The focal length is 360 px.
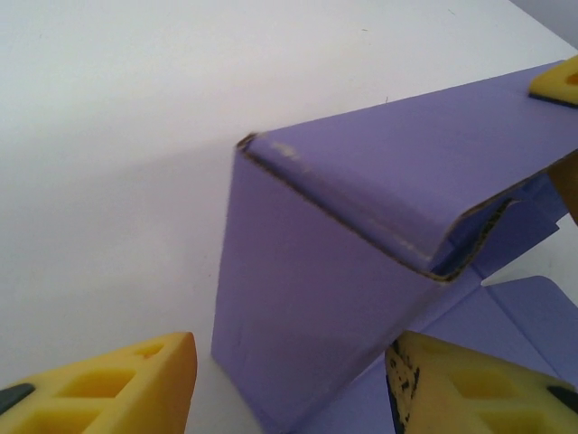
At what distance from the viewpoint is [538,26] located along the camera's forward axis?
0.464m

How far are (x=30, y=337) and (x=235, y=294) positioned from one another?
8.6 cm

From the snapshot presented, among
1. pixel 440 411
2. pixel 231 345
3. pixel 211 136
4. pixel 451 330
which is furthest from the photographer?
pixel 211 136

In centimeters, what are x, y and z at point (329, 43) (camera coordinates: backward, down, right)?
(-28.9, -14.2, 3.6)

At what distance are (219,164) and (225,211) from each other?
30 millimetres

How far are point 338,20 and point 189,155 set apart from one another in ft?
0.707

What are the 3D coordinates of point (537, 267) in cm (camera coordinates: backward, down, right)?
(-21.6, 3.1, 15.5)

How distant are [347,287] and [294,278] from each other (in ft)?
0.041

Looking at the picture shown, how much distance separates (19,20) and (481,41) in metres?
0.418

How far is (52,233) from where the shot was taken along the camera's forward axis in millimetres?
145

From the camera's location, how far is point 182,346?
0.084m

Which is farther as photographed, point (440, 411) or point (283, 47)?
point (283, 47)

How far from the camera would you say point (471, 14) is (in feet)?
1.375

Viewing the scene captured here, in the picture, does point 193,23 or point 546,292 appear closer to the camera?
point 546,292

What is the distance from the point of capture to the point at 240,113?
0.215m

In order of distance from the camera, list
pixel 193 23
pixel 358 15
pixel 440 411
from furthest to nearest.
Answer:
pixel 358 15 > pixel 193 23 > pixel 440 411

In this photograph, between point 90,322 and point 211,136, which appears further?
point 211,136

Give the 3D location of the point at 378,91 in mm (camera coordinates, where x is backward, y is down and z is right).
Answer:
(-271, -96, 71)

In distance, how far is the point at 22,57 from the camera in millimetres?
190

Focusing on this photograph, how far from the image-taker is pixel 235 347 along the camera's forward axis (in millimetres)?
112

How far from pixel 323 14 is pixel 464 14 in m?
0.209

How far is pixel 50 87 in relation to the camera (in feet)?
0.605

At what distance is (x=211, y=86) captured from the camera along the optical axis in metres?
0.221
